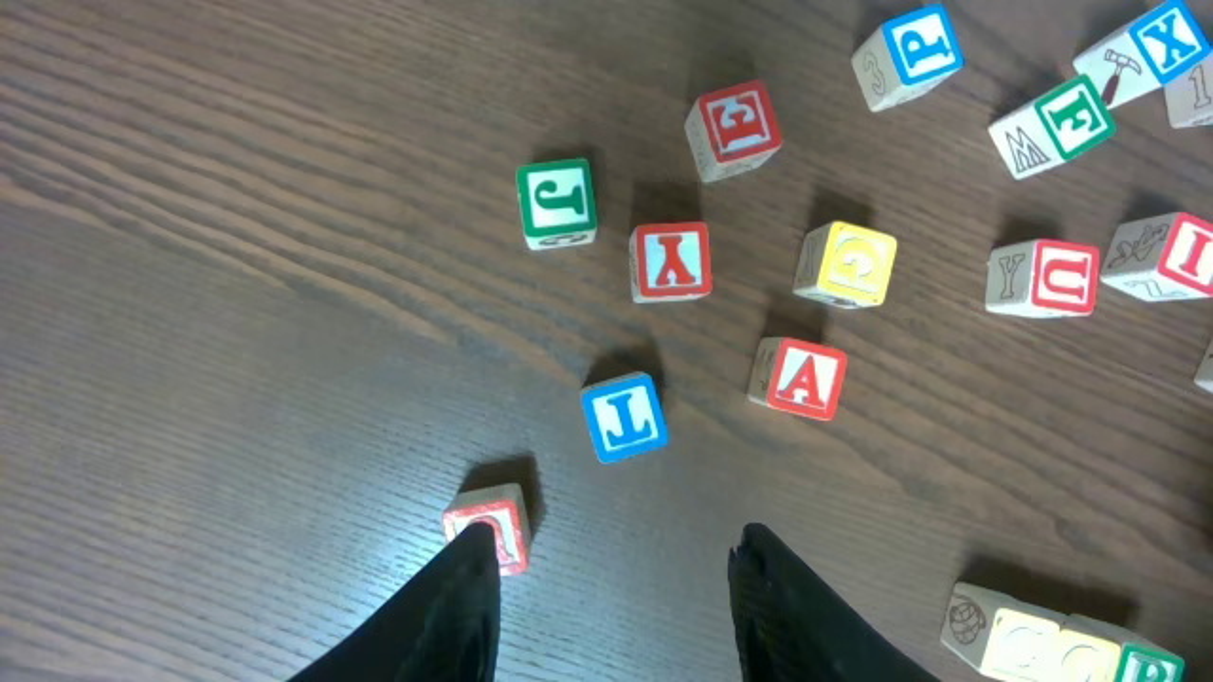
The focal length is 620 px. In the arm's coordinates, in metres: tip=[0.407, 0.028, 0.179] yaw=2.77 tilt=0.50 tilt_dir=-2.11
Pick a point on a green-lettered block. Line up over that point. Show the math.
Green-lettered block: at (554, 182)
Going straight down, the gripper lands at: (571, 429)
Gap right in the picture ≈ -0.009 m
Gap up in the picture ≈ 0.104 m
Picture right, in the arm's axes = (cos(yaw), sin(yaw)) = (cos(2.77), sin(2.77)) = (-0.932, 0.363)
Picture up, in the arm's axes = (-sin(yaw), cos(yaw)) = (-0.363, -0.932)
Move = gap right × picture right + gap up × picture up = -0.009 × (-0.932, 0.363) + 0.104 × (-0.363, -0.932) = (-0.029, -0.100) m
Goal = tip + move = (0.407, 0.028) + (-0.029, -0.100) = (0.378, -0.072) m
Length of the move = √((-0.029)² + (-0.100)²) = 0.104 m
Already lined up (within 0.02 m)? 0.104 ≥ 0.02, so no
